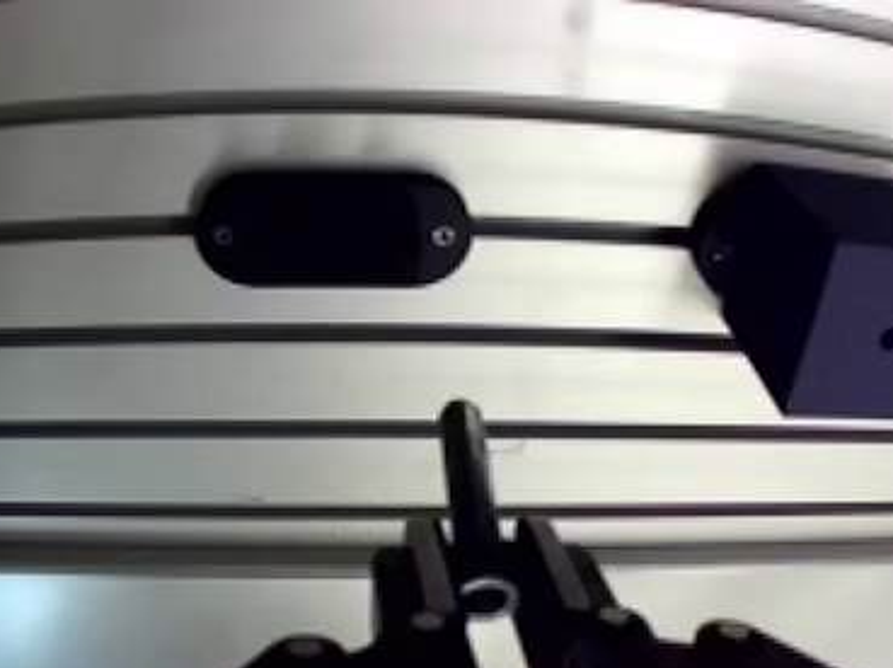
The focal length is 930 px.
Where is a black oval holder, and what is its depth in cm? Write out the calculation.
Position in the image: (335, 228)
Opposite edges: (192, 226), (473, 226)
Size in pixels = 473 - 192 = 281 px
Real size ~ 10.5 cm
Depth = focal length * real size / size in pixels = 930 * 10.5 / 281 = 34.8 cm
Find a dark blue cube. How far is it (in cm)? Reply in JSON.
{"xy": [855, 291], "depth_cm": 28.0}
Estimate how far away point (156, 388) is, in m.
0.398
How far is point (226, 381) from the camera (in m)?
0.395
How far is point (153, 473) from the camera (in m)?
0.430
